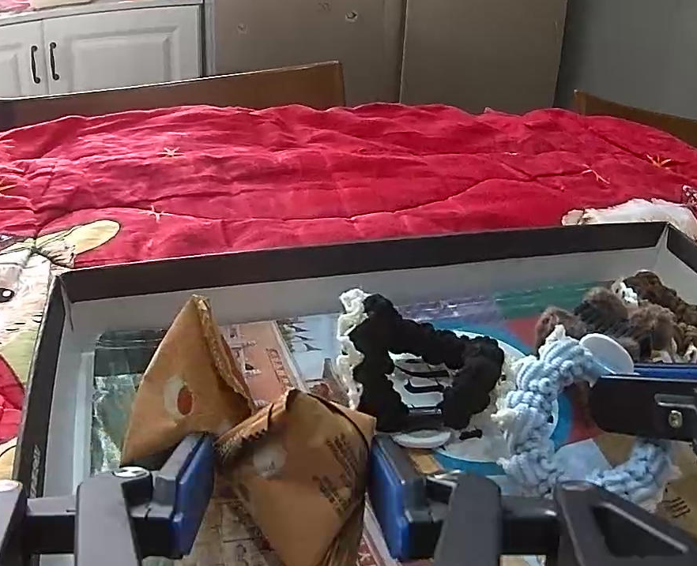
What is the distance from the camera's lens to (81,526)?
3.10 inches

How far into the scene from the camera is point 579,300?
0.28 m

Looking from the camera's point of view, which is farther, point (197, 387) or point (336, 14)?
point (336, 14)

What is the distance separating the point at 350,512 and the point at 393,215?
25.4 centimetres

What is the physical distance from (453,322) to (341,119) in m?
0.30

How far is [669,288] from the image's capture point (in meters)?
0.30

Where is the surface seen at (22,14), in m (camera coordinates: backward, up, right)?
(-1.361, 0.781, -0.903)

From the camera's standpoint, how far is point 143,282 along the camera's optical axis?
0.741ft

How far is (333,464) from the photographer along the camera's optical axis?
5.08 inches

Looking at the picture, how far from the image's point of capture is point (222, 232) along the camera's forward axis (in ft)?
1.08

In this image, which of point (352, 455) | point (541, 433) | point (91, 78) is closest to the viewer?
point (352, 455)

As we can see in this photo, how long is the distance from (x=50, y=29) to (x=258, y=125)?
133.6 cm

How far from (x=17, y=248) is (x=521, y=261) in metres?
0.28

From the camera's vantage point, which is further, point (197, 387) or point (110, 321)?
point (110, 321)

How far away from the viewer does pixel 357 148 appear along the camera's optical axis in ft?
1.51

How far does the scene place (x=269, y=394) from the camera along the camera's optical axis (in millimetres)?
214

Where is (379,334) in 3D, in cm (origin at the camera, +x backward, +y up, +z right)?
(-19.3, -1.7, 1.0)

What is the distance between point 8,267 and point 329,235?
0.18 meters

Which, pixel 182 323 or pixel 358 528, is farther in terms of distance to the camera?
pixel 182 323

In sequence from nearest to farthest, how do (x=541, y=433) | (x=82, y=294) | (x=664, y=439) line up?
(x=664, y=439), (x=541, y=433), (x=82, y=294)

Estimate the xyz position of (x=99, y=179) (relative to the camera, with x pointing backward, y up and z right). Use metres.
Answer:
(-0.385, 0.075, -0.174)

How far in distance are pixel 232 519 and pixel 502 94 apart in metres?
1.50

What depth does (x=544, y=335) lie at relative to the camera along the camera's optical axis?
223 millimetres
